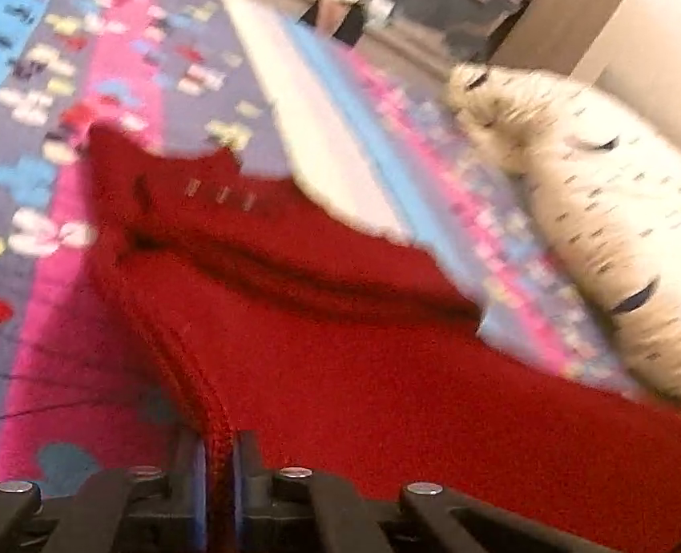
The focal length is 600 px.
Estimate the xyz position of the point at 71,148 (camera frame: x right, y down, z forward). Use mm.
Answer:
(-276, -137, 571)

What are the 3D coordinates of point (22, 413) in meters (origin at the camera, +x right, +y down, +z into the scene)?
(-0.192, 0.084, 0.320)

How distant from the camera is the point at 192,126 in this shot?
0.775 metres

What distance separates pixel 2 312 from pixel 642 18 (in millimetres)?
2709

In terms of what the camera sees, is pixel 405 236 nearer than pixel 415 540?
No

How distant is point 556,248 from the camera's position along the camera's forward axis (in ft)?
4.599

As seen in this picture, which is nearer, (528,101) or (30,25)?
(30,25)

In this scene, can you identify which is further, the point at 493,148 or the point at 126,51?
the point at 493,148

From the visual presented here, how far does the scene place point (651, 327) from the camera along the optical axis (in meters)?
1.109

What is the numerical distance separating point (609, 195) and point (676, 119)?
94.6cm

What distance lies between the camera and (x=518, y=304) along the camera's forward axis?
40.24 inches

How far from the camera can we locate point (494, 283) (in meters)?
1.022

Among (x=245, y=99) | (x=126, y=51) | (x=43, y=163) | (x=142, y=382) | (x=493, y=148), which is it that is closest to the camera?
(x=142, y=382)

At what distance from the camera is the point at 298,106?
1.093m

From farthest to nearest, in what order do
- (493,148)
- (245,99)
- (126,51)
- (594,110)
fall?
(493,148) → (594,110) → (245,99) → (126,51)

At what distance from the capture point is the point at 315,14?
2.154 m

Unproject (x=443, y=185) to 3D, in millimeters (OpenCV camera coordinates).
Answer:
(226, -195, 1277)

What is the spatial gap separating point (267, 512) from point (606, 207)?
1.391m

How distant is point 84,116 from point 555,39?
2.335 meters

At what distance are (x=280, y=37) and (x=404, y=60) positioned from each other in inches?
41.27

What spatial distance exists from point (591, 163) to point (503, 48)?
131.1 cm

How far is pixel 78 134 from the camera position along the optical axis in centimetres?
60.0

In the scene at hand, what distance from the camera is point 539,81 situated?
170.8 centimetres
